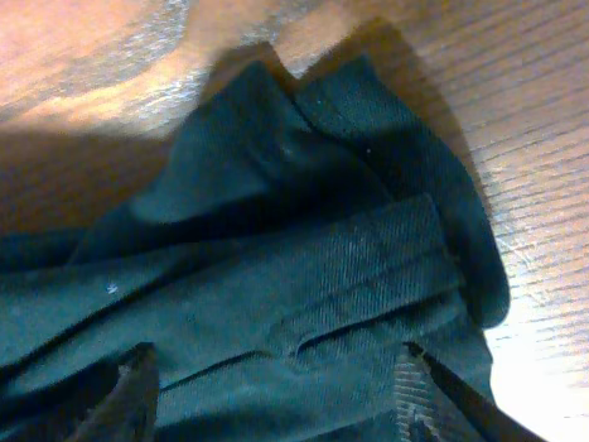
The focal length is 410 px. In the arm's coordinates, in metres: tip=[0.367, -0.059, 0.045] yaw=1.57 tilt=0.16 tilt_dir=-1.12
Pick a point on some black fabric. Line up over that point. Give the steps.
Black fabric: at (298, 254)
Spot straight below the gripper: (286, 317)
Gap right in the image ≈ 0.002 m
Gap up in the image ≈ 0.018 m
Image right, in the arm's axes = (cos(yaw), sin(yaw)) = (cos(1.57), sin(1.57)) = (0.001, 1.000)
Image up, in the arm's axes = (-sin(yaw), cos(yaw)) = (-1.000, 0.001)
Move = gap right * image right + gap up * image up = 0.002 * (0.001, 1.000) + 0.018 * (-1.000, 0.001) = (-0.018, 0.002) m
Target = tip + move = (0.367, -0.059) + (-0.018, 0.002) = (0.349, -0.057) m
Length of the move = sqrt((-0.018)^2 + 0.002^2) = 0.018 m
Lined up already (within 0.02 m)? 0.018 < 0.02, so yes
